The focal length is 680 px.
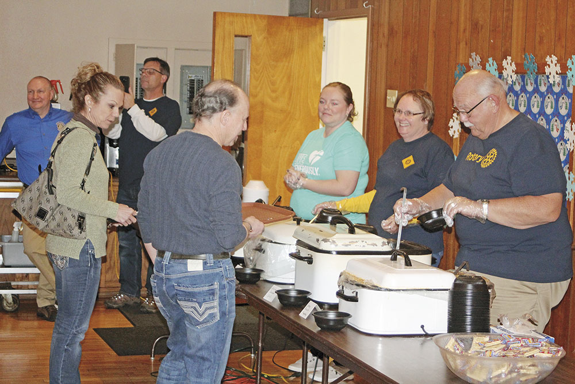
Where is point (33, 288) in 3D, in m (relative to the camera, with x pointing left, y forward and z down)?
(1.89, 5.08, 0.71)

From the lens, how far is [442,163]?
323 centimetres

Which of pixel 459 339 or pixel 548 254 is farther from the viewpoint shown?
pixel 548 254

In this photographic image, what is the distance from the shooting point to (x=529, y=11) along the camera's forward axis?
3.58 metres

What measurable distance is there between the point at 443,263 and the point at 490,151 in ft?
6.24

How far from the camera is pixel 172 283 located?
222cm

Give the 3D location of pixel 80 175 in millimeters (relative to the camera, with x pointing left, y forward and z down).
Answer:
(774, 2555, -60)

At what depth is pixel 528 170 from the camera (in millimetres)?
2395

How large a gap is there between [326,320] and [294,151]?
3779mm

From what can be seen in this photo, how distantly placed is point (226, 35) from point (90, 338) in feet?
8.59

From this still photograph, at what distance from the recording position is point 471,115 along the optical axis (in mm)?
2605

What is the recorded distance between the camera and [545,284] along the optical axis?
2.47 metres

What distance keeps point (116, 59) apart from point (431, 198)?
4859 millimetres

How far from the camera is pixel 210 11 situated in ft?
23.4

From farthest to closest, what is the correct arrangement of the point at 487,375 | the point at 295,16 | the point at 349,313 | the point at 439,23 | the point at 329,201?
the point at 295,16 → the point at 439,23 → the point at 329,201 → the point at 349,313 → the point at 487,375

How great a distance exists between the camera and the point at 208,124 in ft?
7.30

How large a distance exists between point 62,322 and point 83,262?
24 centimetres

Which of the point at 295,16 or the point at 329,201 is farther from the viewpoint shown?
the point at 295,16

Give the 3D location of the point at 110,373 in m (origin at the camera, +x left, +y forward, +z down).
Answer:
(0.95, 3.67, 0.97)

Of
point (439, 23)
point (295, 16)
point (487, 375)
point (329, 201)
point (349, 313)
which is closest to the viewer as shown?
point (487, 375)

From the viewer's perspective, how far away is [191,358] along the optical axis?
223 centimetres

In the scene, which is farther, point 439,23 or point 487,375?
point 439,23

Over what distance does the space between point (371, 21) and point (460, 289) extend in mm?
3553
